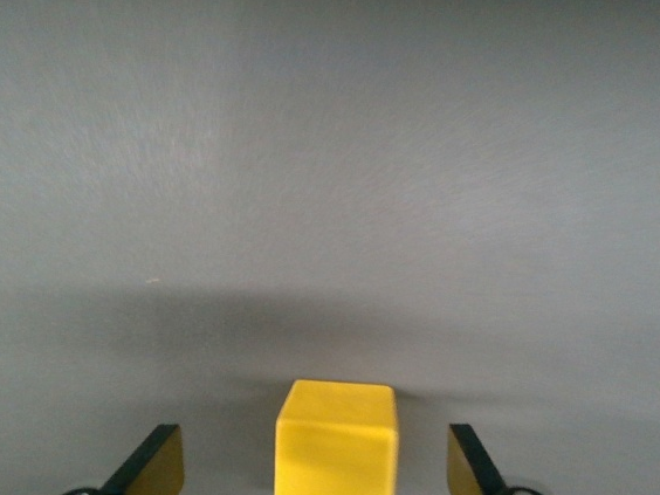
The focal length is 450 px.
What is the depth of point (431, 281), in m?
0.214
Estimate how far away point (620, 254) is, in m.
0.208
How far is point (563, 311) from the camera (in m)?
0.213
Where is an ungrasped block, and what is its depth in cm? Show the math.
Location: (336, 430)
Edge pixels: (276, 455), (396, 463)
Span in the image = sqrt((396 - 276)^2 + (463 - 455)^2) = 120 px
Real span: about 4.7 cm
Distance from the camera = focal length * real span / span in the image = 450 * 4.7 / 120 = 17.6 cm
